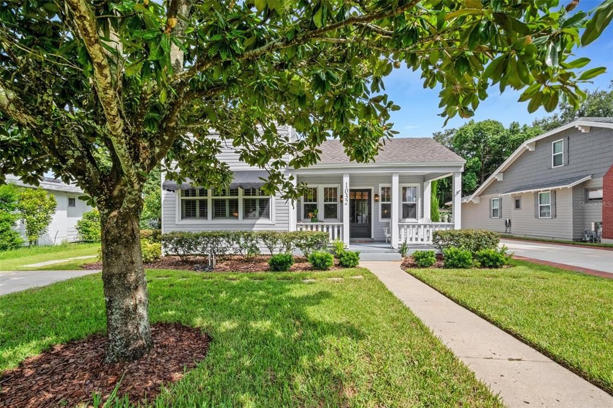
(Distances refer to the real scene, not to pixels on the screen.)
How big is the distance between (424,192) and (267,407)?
10.4 metres

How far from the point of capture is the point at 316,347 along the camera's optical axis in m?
2.91

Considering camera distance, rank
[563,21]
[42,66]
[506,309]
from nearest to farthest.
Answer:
1. [563,21]
2. [42,66]
3. [506,309]

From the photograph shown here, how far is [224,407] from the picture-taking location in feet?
6.60

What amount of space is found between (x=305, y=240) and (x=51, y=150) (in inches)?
240

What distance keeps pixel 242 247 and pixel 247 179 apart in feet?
7.43

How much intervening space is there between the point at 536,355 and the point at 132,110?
16.6ft

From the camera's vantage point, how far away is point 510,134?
27.5 metres

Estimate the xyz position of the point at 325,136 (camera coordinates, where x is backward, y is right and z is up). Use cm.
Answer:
(-336, 25, 85)

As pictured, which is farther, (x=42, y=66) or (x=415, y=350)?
(x=415, y=350)

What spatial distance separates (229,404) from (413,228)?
27.1 ft

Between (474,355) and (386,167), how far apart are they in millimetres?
6642

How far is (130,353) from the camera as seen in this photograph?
2572 millimetres

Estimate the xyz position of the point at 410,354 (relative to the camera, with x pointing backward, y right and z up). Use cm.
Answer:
(-281, 110, -160)

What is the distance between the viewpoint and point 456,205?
28.3ft

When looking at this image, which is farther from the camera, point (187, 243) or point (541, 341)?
point (187, 243)

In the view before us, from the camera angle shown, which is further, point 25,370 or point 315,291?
point 315,291

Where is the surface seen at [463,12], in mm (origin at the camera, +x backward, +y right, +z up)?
(-1312, 777, 949)

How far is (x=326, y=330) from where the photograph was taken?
3.34 meters

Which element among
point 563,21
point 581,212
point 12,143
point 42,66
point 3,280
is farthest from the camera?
point 581,212

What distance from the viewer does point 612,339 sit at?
3.12 metres

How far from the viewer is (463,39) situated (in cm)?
144

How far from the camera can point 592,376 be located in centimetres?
244
